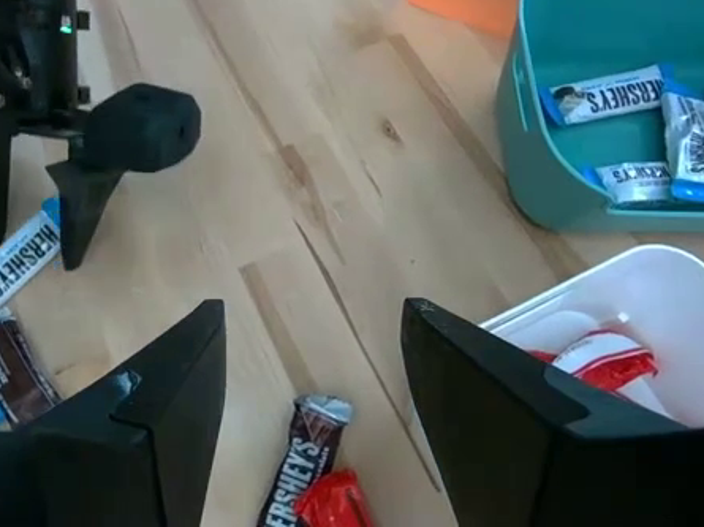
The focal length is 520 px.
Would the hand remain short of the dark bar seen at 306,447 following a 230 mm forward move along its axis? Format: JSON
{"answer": false}
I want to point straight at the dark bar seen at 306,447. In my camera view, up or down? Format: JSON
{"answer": "down"}
